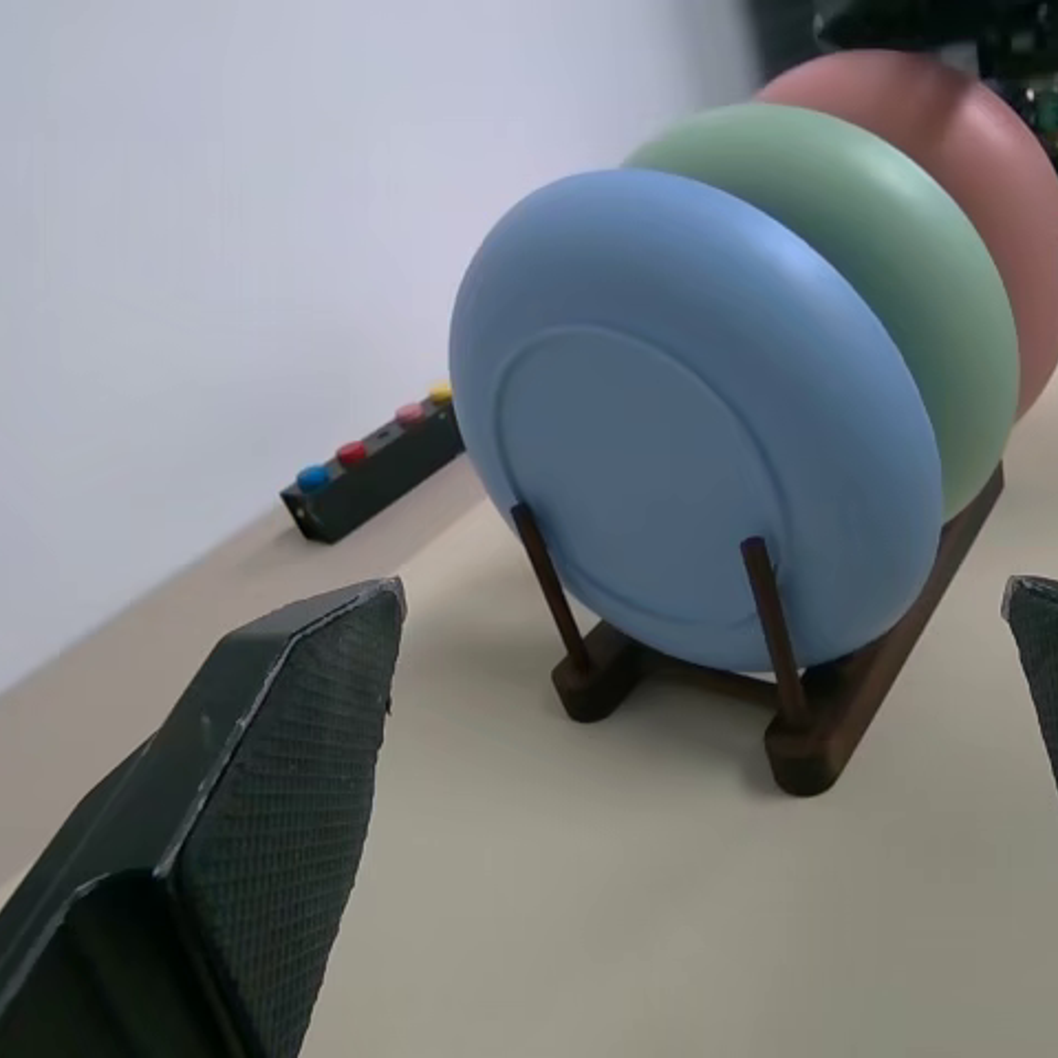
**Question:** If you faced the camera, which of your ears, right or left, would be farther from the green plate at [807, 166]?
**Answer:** right

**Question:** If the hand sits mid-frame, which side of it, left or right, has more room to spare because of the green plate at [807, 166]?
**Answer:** left

